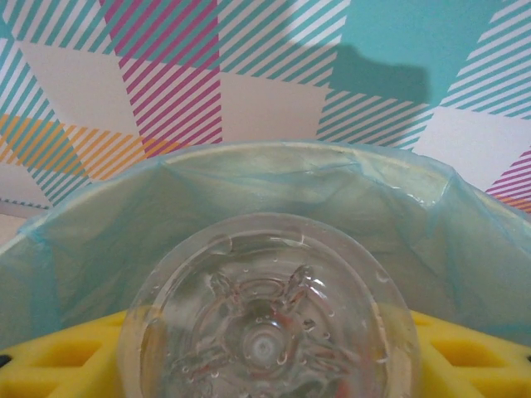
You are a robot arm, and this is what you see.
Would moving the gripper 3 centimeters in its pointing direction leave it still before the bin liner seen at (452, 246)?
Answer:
Yes
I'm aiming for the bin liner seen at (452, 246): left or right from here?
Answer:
Right
